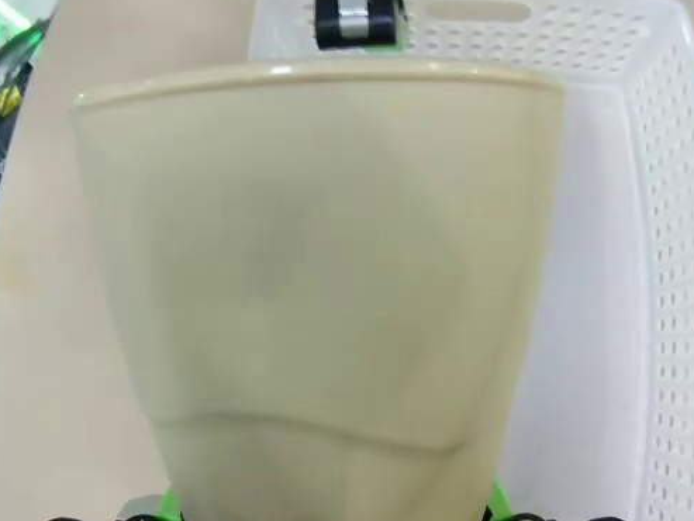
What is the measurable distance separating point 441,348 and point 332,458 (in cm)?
2.4

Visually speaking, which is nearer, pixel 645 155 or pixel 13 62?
pixel 645 155

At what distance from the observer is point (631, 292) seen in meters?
0.24

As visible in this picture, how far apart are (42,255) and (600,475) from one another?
361 millimetres

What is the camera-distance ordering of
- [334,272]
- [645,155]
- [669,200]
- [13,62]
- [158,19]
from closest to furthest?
[334,272] < [669,200] < [645,155] < [158,19] < [13,62]

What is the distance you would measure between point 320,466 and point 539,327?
20.2 cm

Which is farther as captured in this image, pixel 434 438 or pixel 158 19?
pixel 158 19

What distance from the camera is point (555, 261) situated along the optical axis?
0.834 feet

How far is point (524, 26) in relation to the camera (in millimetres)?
230

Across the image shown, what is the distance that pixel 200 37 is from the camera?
32.5 cm

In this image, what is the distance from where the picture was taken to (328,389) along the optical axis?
68 mm

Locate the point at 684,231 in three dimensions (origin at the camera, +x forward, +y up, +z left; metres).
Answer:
(0.210, 0.017, -0.163)

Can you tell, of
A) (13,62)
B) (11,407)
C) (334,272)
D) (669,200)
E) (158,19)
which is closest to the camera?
(334,272)

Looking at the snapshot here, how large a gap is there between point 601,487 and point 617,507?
0.050 feet

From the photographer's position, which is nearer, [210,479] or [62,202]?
[210,479]

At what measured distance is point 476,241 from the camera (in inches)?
2.44

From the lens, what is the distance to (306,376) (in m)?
0.07

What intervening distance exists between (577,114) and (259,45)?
18.2 cm

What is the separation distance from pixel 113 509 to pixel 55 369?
0.09 metres

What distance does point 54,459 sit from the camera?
0.26m

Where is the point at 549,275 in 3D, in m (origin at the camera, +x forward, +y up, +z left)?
(0.253, -0.006, -0.106)

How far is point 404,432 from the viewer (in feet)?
0.23

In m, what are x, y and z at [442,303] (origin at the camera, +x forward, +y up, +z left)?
(0.064, -0.005, -0.012)
